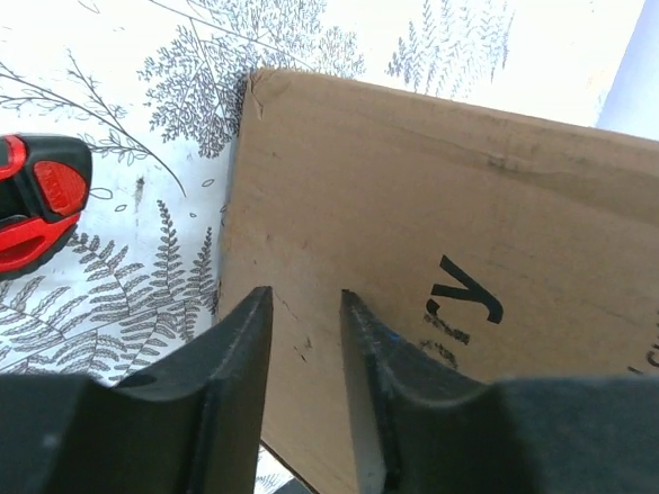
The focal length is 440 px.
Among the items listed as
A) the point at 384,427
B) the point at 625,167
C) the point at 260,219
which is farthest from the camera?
the point at 260,219

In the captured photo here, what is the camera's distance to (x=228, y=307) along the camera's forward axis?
0.203 m

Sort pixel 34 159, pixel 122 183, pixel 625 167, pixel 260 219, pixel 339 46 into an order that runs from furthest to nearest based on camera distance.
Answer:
pixel 339 46 > pixel 260 219 > pixel 122 183 > pixel 34 159 > pixel 625 167

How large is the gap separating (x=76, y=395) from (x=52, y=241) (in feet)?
0.374

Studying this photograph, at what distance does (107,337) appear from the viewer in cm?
17.1

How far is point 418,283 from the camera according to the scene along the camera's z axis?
0.423ft

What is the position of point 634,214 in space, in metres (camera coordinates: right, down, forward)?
(0.063, -0.007, 0.094)

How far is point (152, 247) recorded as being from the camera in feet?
0.563

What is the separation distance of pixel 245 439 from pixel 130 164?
0.105 m

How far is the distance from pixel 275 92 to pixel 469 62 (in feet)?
0.647

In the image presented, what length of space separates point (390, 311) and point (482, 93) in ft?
0.847

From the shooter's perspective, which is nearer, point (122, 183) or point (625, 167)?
point (625, 167)

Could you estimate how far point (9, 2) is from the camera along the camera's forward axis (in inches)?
4.41

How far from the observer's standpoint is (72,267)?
15.0 centimetres

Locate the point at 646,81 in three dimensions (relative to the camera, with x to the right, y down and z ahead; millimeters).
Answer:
(435, -228, 620)

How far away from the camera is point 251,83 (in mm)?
167

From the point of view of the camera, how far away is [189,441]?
5.4 centimetres

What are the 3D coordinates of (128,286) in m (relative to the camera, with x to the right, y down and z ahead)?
(-0.079, 0.016, 0.170)

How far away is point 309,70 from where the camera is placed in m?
0.199

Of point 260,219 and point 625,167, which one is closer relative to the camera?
point 625,167

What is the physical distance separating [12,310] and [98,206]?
44mm

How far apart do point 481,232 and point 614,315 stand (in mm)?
34

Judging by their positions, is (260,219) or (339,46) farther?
(339,46)
